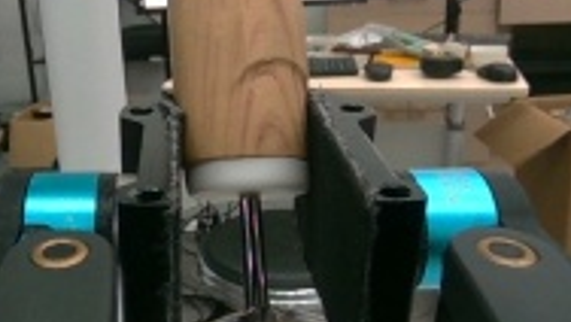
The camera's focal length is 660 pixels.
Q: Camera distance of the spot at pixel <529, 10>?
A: ~7.6 feet
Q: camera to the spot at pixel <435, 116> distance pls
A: ~6.2 feet
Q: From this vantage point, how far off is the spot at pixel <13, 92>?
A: ~10.1 feet
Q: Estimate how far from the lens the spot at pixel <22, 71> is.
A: ~10.0 feet
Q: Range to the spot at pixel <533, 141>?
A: ~5.3 feet
